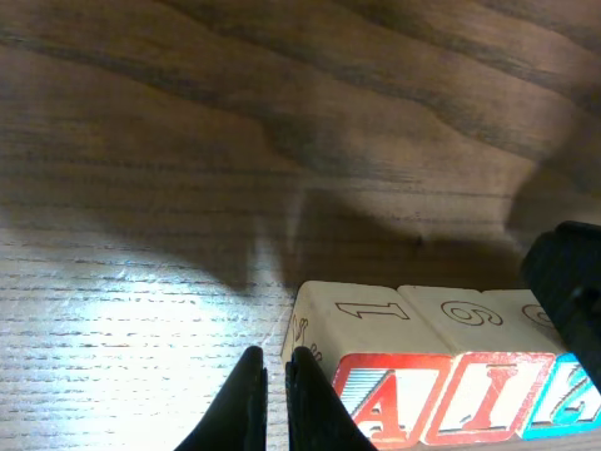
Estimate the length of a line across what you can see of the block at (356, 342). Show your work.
True size ~ 4.3 cm
Opposite edges: (299, 290), (431, 410)
Size in the image = sqrt((431 - 299)**2 + (410 - 290)**2) = 178 px
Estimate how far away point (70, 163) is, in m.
0.086
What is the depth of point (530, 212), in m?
0.120
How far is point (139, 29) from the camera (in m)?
0.079
